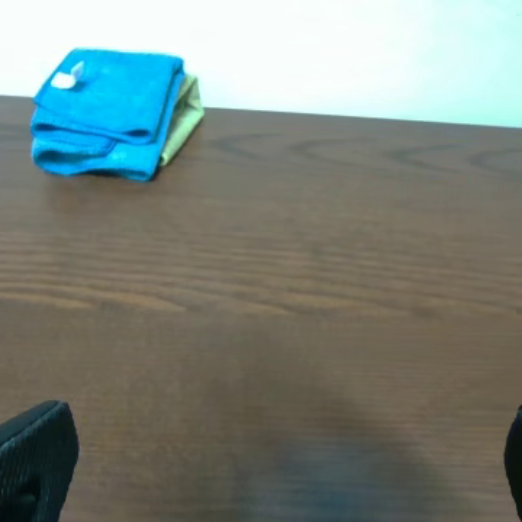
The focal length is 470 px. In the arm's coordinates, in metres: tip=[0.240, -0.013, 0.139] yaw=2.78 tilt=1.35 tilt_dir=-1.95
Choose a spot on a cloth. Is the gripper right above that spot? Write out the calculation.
Cloth: at (102, 121)
Where the gripper would land: below the image
Gap right in the image ~ -0.164 m
Gap up in the image ~ 0.363 m
Image right, in the arm's axes = (cos(yaw), sin(yaw)) = (cos(2.78), sin(2.78)) = (-0.935, 0.354)
Image up, in the arm's axes = (-sin(yaw), cos(yaw)) = (-0.354, -0.935)
Move = gap right * image right + gap up * image up = -0.164 * (-0.935, 0.354) + 0.363 * (-0.354, -0.935) = (0.025, -0.397) m
New position = tip + move = (0.240, -0.013) + (0.025, -0.397) = (0.265, -0.410) m
Distance to move = sqrt(0.025**2 + (-0.397)**2) = 0.398 m
Lined up (within 0.02 m)? 0.398 >= 0.02, so no
